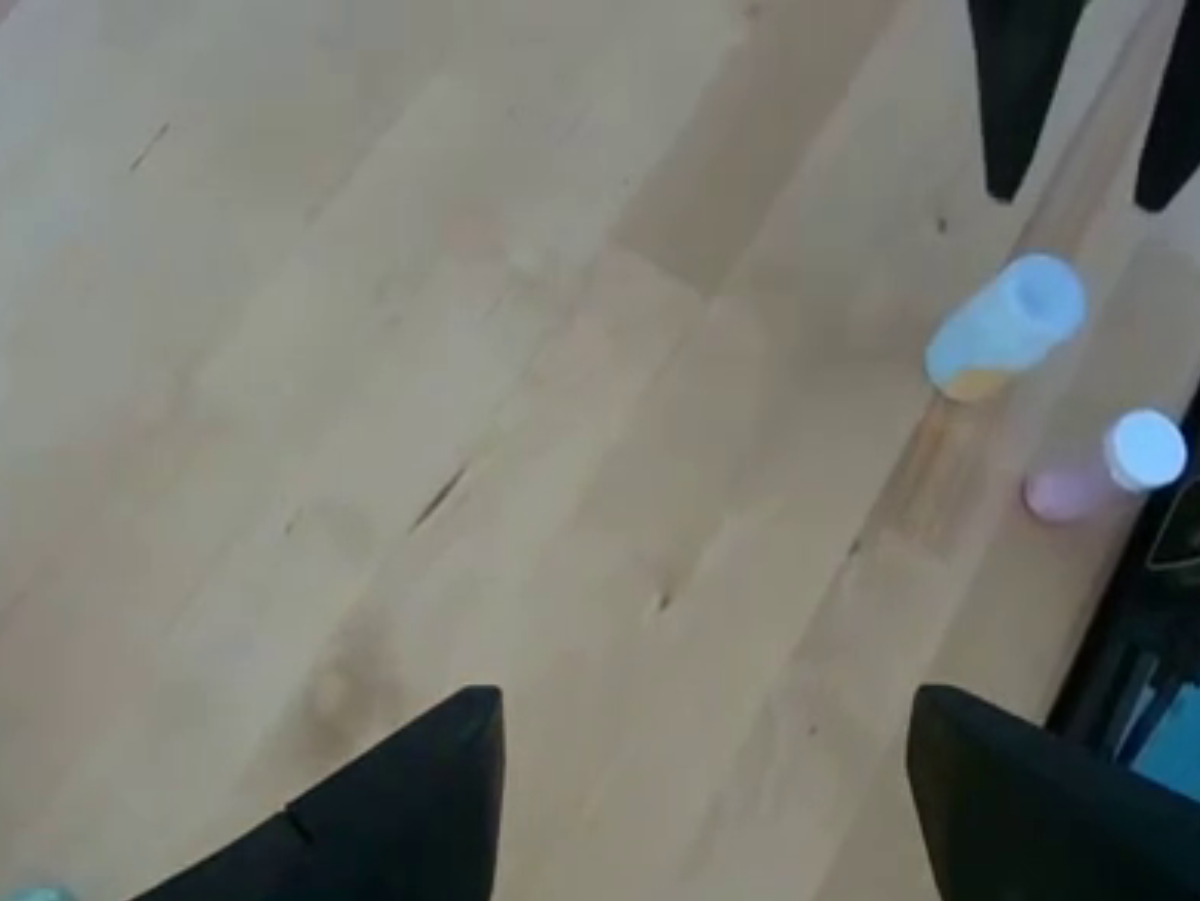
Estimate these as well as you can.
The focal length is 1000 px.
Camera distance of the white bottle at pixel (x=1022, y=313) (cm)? 34 centimeters
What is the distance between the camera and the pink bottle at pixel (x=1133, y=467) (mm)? 330 millimeters
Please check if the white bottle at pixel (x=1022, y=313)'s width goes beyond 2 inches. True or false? false
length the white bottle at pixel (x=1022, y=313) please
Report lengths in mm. 64 millimeters
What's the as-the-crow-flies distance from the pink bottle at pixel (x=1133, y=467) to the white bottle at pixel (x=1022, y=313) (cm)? 6 centimeters
